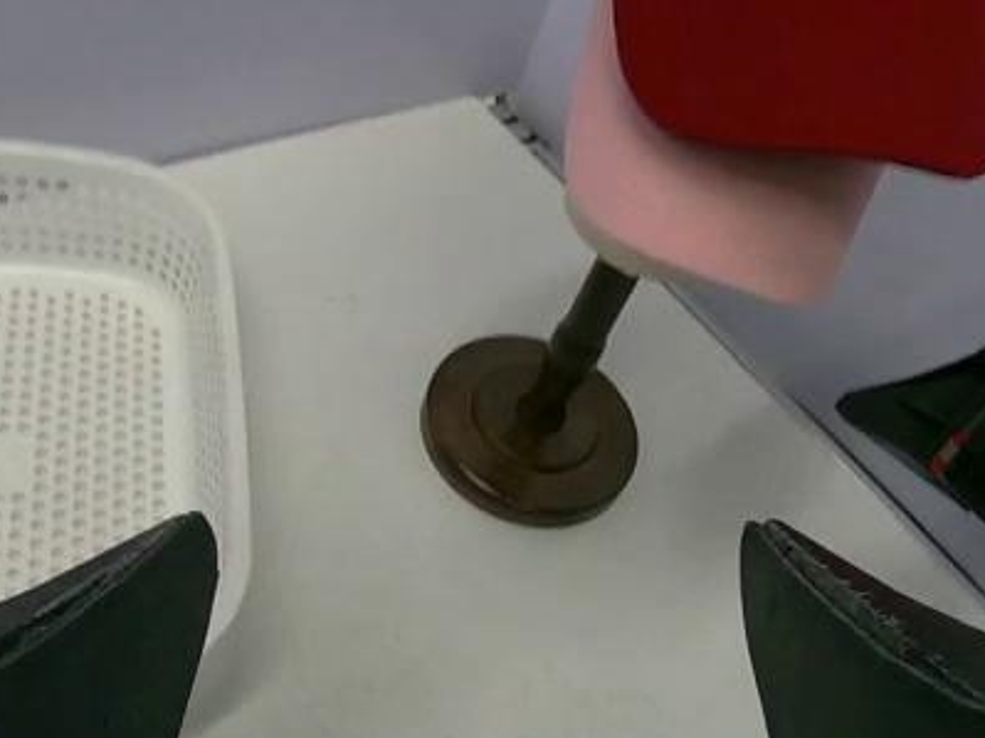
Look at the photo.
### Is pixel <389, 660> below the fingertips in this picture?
Yes.

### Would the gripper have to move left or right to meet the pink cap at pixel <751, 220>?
Easy: right.

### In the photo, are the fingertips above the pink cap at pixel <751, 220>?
No.

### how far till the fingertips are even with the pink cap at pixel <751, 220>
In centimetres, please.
Around 20.9 centimetres forward.

